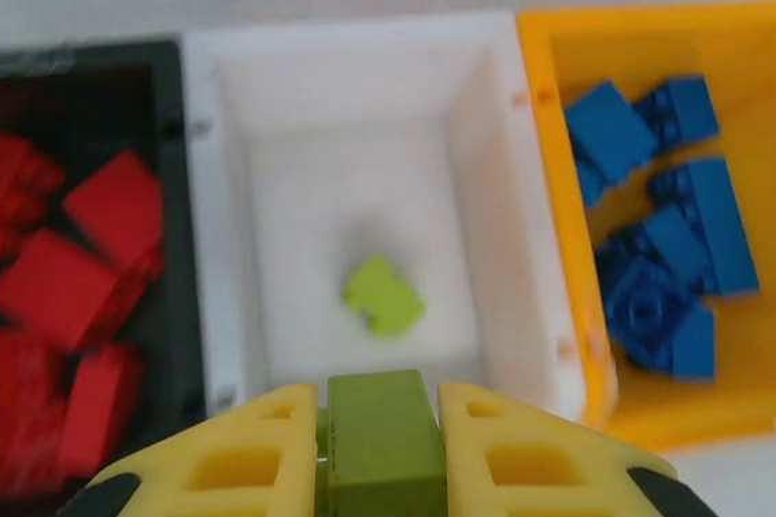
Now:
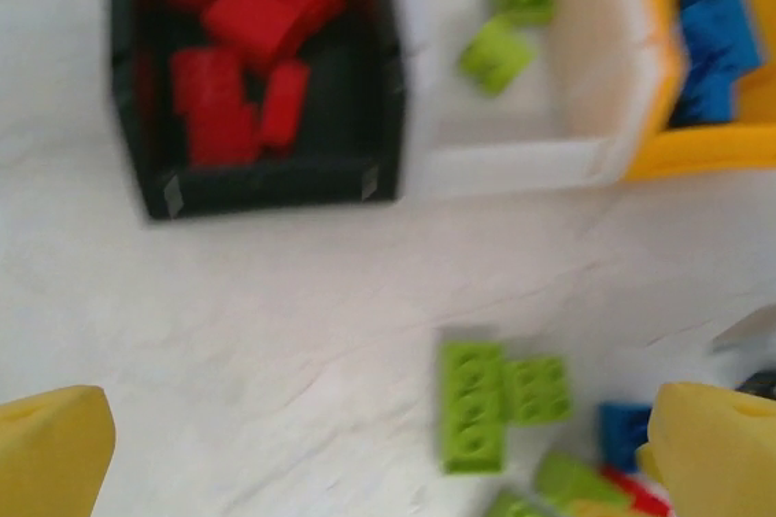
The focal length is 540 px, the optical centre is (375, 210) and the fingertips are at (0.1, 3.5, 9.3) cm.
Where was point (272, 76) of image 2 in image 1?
[78, 372]
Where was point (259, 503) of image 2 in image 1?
out of view
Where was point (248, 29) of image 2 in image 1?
[45, 314]
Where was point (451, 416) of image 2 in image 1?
out of view
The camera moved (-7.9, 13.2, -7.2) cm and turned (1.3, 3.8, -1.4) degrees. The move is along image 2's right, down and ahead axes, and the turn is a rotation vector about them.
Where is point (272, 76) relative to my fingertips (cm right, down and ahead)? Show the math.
Same point in image 1: (78, 372)
Lens distortion: small
Without the rotation = (78, 372) rotated by (-1.3, -3.8, 1.4) degrees = (23, 384)
Parallax in y = 384 - 76 = 308 px
Pixels from centre = 384 - 210 = 174 px
Depth = (focal length * move down - pixels from centre * move ahead) / parallax = (540 * 13.2 - 174 * (-7.2)) / 308 = (7128 - (-1252.8)) / 308 = 8380.8 / 308 = 27.2 cm
Right of the camera = (x - centre x) * depth / focal length = (272 - 375) * 27.2 / 540 = -5.2 cm
Down from the camera = (y - centre y) * depth / focal length = (76 - 210) * 27.2 / 540 = -6.7 cm
From the fingertips = (right, down, depth) - fingertips = (-5.2, -6.7, 27.2) - (0.1, 3.5, 9.3) = (-5.3, -10.2, 17.9) cm
If I closed now, would that point be between the fingertips? no
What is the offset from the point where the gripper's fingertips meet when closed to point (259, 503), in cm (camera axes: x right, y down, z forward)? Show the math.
Same point in image 1: out of view, so can't triangulate
Depth ≈ 25.5 cm
Right of the camera ≈ -5.5 cm
Down from the camera ≈ 14.0 cm
From the fingertips = (right, down, depth) - fingertips = (-5.5, 14.0, 25.5) - (0.1, 3.5, 9.3) = (-5.6, 10.5, 16.2) cm
If I closed now, would that point be between the fingertips? no
